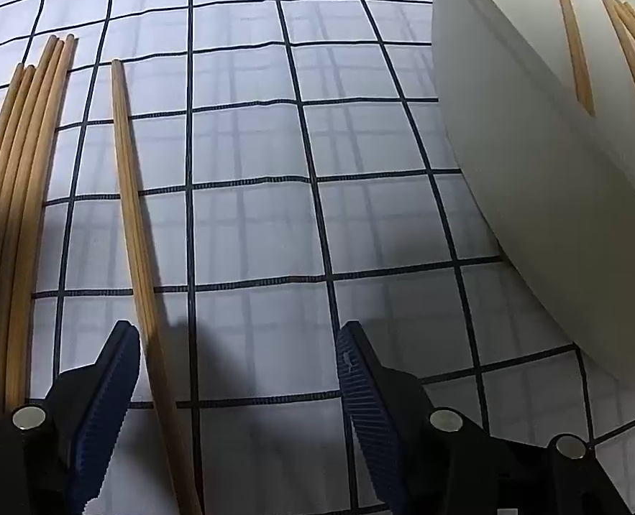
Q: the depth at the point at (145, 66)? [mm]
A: That's 181 mm.
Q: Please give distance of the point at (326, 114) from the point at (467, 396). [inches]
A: The distance is about 4.8 in.
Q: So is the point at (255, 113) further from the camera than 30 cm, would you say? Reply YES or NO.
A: NO
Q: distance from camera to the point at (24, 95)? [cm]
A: About 16.7 cm.
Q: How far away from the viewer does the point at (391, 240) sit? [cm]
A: Roughly 15.7 cm.
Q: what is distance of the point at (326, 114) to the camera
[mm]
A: Roughly 177 mm.
